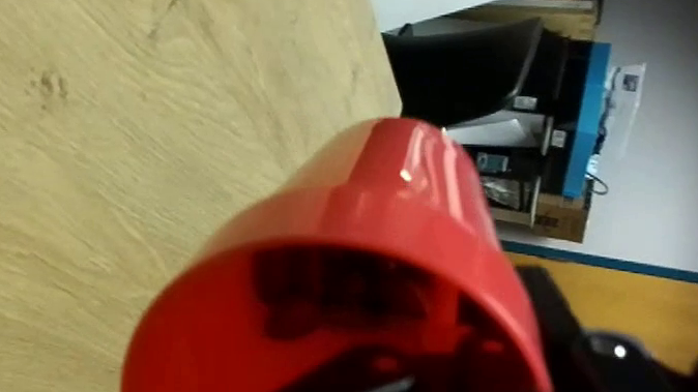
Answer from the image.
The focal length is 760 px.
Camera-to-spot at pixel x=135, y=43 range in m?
0.353m
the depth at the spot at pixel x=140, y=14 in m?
0.354m
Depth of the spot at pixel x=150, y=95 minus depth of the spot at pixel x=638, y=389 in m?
0.255m
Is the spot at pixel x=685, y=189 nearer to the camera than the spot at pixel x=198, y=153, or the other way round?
The spot at pixel x=198, y=153
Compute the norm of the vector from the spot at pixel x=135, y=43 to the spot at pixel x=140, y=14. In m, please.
0.014m
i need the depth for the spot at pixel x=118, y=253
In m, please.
0.354m
